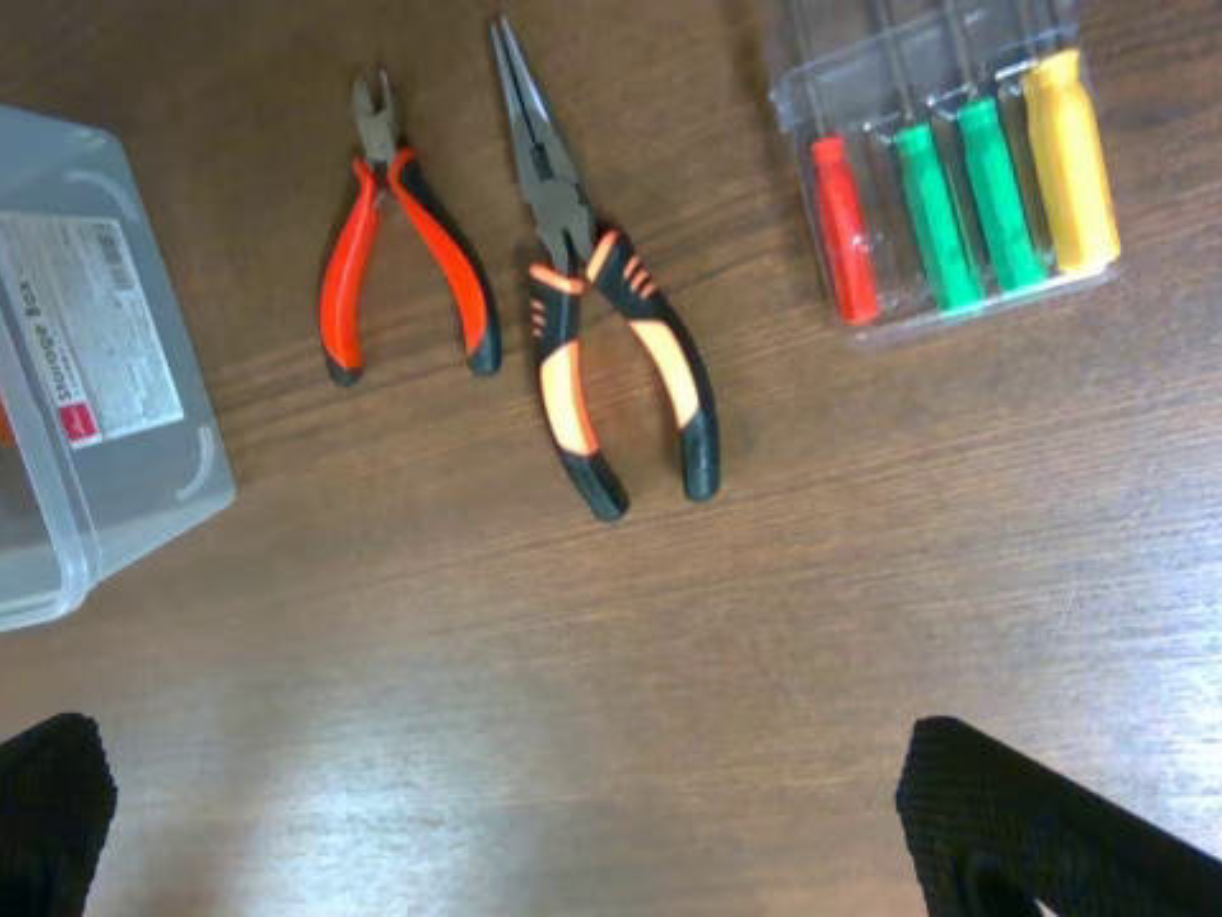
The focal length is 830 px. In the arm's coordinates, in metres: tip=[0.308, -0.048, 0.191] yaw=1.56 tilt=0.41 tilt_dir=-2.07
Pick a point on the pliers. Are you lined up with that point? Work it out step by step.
Pliers: pixel (563, 225)
Spot straight below the gripper: (714, 436)
Offset right in the image ≈ -0.052 m
Offset up in the image ≈ 0.065 m
Image right, in the arm's axes = (cos(yaw), sin(yaw)) = (cos(1.56), sin(1.56)) = (0.011, 1.000)
Image up, in the arm's axes = (-sin(yaw), cos(yaw)) = (-1.000, 0.011)
Move = offset right × image right + offset up × image up = -0.052 × (0.011, 1.000) + 0.065 × (-1.000, 0.011) = (-0.066, -0.051) m
New position = tip + move = (0.308, -0.048) + (-0.066, -0.051) = (0.242, -0.099) m
Length of the move = √((-0.066)² + (-0.051)²) = 0.083 m
Lined up (within 0.02 m)? 0.083 ≥ 0.02, so no
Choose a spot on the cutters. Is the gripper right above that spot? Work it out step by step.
Cutters: pixel (439, 240)
Spot straight below the gripper: (714, 436)
Offset right in the image ≈ -0.097 m
Offset up in the image ≈ 0.061 m
Image right, in the arm's axes = (cos(yaw), sin(yaw)) = (cos(1.56), sin(1.56)) = (0.011, 1.000)
Image up, in the arm's axes = (-sin(yaw), cos(yaw)) = (-1.000, 0.011)
Move = offset right × image right + offset up × image up = -0.097 × (0.011, 1.000) + 0.061 × (-1.000, 0.011) = (-0.062, -0.096) m
New position = tip + move = (0.308, -0.048) + (-0.062, -0.096) = (0.246, -0.144) m
Length of the move = √((-0.062)² + (-0.096)²) = 0.114 m
Lined up (within 0.02 m)? 0.114 ≥ 0.02, so no
